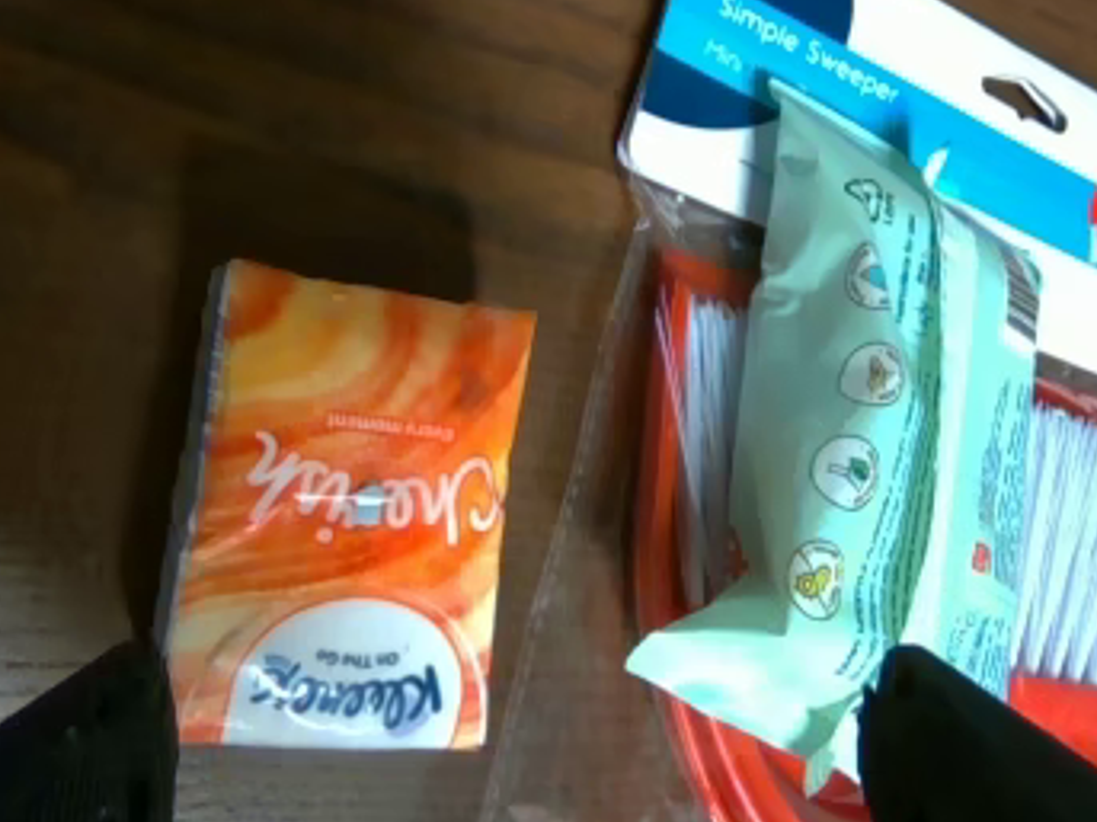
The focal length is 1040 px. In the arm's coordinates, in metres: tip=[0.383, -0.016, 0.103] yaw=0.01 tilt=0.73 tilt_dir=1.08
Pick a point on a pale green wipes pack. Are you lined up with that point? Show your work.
Pale green wipes pack: pixel (865, 398)
Going straight down, the gripper lands at: (331, 623)
Gap right in the picture ≈ 0.089 m
Gap up in the picture ≈ 0.037 m
Picture right, in the arm's axes = (cos(yaw), sin(yaw)) = (cos(0.01), sin(0.01)) = (1.000, 0.010)
Picture up, in the arm's axes = (-sin(yaw), cos(yaw)) = (-0.010, 1.000)
Move = gap right × picture right + gap up × picture up = 0.089 × (1.000, 0.010) + 0.037 × (-0.010, 1.000) = (0.089, 0.038) m
New position = tip + move = (0.383, -0.016) + (0.089, 0.038) = (0.472, 0.022) m
Distance to move = √(0.089² + 0.038²) = 0.097 m
Lined up (within 0.02 m)? 0.097 ≥ 0.02, so no
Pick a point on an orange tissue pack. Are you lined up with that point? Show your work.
Orange tissue pack: pixel (347, 510)
Going straight down, the gripper lands at: (331, 623)
Gap right in the picture ≈ 0.001 m
Gap up in the picture ≈ 0.017 m
Picture right, in the arm's axes = (cos(yaw), sin(yaw)) = (cos(0.01), sin(0.01)) = (1.000, 0.010)
Picture up, in the arm's axes = (-sin(yaw), cos(yaw)) = (-0.010, 1.000)
Move = gap right × picture right + gap up × picture up = 0.001 × (1.000, 0.010) + 0.017 × (-0.010, 1.000) = (0.001, 0.017) m
New position = tip + move = (0.383, -0.016) + (0.001, 0.017) = (0.384, 0.001) m
Distance to move = √(0.001² + 0.017²) = 0.017 m
Lined up (within 0.02 m)? 0.017 < 0.02, so yes
